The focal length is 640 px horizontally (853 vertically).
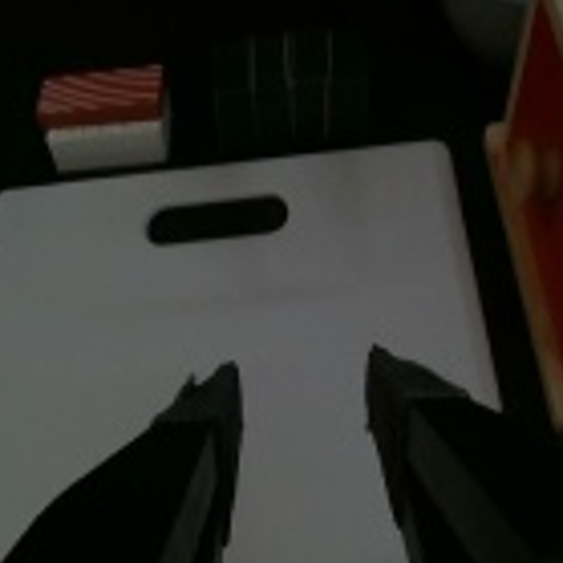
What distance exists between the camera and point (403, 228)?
1.155 ft

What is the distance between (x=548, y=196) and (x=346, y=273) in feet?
0.339

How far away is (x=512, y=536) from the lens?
0.076 metres

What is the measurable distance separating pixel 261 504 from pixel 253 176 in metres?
0.153

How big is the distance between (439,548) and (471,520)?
0.090 ft

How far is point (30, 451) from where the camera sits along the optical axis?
306mm

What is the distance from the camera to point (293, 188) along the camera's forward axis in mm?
371

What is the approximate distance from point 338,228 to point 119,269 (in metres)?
0.123

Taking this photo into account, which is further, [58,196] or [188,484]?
[58,196]

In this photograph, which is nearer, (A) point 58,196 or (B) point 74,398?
(B) point 74,398

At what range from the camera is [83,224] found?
0.369 metres

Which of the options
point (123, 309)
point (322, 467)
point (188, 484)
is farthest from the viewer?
point (123, 309)

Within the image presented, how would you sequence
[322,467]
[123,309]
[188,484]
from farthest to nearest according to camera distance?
[123,309]
[322,467]
[188,484]

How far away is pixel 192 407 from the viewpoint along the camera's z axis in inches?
4.62

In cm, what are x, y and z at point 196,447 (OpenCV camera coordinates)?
(-1.4, 2.0, 10.2)

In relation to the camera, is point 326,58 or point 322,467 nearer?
point 322,467

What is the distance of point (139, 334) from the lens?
332 mm

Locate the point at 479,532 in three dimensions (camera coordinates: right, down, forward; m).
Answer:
(0.027, 0.026, 0.087)

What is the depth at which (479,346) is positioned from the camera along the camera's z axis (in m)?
0.315

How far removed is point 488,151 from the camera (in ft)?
1.217

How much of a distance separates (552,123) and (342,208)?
11.5cm

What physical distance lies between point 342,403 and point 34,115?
0.254 metres

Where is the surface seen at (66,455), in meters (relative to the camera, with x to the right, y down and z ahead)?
(-0.104, 0.064, 0.304)
